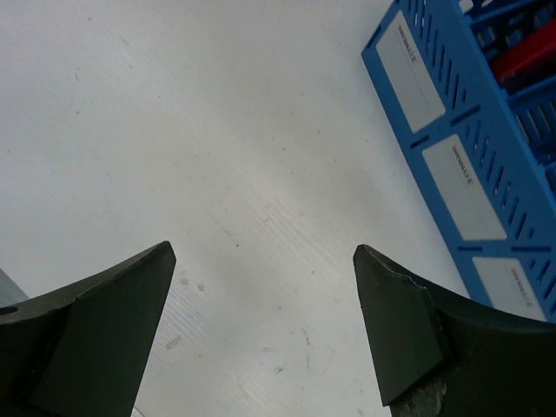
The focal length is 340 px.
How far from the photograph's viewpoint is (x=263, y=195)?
30.7 cm

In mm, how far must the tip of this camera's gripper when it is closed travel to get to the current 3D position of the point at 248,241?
153

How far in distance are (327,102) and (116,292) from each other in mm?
274

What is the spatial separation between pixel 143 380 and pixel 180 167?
18.4 centimetres

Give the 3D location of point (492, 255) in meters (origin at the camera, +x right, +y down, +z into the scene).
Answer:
(0.172, 0.034, 0.272)

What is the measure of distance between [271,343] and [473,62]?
0.259 metres

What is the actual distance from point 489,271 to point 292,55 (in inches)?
10.25

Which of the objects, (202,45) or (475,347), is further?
(202,45)

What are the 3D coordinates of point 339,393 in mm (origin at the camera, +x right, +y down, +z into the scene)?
(54, 158, 297)

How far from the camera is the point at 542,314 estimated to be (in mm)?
246

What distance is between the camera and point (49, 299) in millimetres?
84

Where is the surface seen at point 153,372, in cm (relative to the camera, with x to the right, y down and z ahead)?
(-10.5, 13.3, 28.3)

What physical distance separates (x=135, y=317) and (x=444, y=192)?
0.272m

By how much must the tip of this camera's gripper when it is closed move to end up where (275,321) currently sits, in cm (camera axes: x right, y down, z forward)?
(0.4, 7.8, 14.8)

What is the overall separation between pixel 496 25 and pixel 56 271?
437 millimetres

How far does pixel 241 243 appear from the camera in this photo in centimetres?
30.0

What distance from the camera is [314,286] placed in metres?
0.303

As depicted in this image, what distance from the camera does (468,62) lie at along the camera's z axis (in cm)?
21.9

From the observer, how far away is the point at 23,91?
0.293 meters

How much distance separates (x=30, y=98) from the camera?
0.293 metres

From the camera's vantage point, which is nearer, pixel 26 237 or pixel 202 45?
pixel 26 237

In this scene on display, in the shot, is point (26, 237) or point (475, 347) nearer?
point (475, 347)

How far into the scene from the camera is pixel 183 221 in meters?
0.297

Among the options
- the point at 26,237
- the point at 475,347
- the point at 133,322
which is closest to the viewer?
the point at 475,347

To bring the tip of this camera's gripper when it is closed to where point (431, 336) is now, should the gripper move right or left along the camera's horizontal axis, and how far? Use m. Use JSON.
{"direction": "right", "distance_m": 0.042}

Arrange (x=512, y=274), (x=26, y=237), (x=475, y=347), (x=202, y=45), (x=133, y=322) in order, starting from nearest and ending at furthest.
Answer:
(x=475, y=347), (x=133, y=322), (x=512, y=274), (x=26, y=237), (x=202, y=45)

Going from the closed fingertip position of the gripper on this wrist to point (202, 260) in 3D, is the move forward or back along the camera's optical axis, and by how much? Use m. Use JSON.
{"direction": "forward", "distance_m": 0.146}
